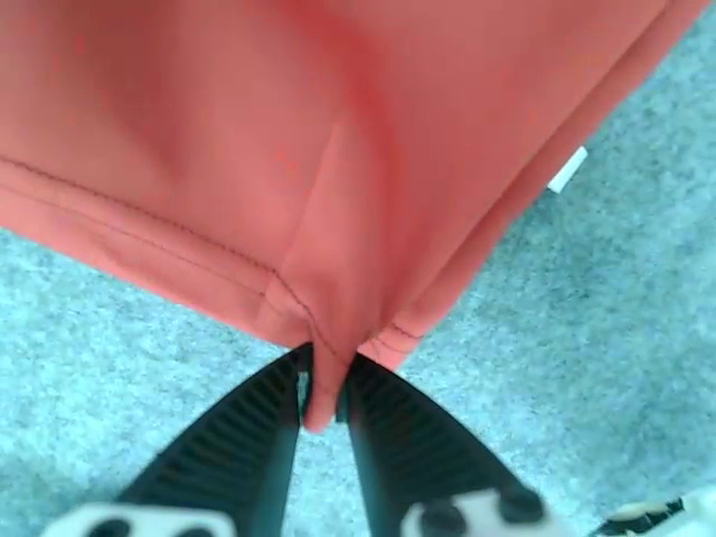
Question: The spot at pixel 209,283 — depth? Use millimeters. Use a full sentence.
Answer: The distance from the camera to the spot at pixel 209,283 is 141mm.

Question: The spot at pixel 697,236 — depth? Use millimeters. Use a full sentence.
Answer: The distance from the camera to the spot at pixel 697,236 is 168mm.

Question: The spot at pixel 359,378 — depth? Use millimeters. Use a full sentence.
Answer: The distance from the camera to the spot at pixel 359,378 is 120mm.

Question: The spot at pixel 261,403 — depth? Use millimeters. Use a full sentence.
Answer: The distance from the camera to the spot at pixel 261,403 is 106mm.

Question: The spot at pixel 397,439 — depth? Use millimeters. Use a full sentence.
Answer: The distance from the camera to the spot at pixel 397,439 is 98mm.

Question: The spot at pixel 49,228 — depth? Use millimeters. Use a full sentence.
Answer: The distance from the camera to the spot at pixel 49,228 is 131mm.

